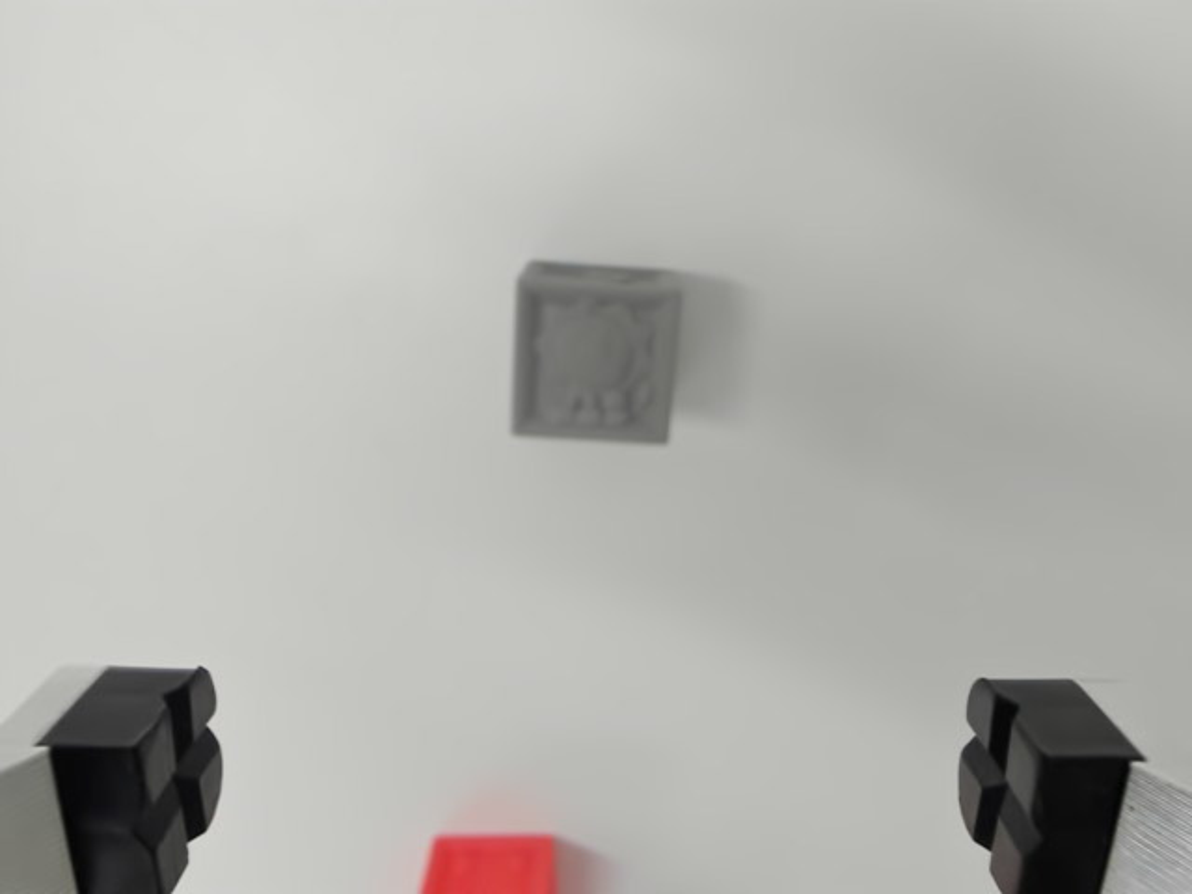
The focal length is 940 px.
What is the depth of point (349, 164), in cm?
34.5
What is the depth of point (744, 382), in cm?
36.7
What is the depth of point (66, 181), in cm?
34.7
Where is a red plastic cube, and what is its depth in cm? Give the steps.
Pixel: (470, 865)
Endpoints: (429, 865), (554, 865)
Span in the image = 554 − 429 = 125 px
Real span ≈ 5.4 cm
Distance = focal length × real span / span in the image = 940 × 5.4 / 125 = 40.6 cm
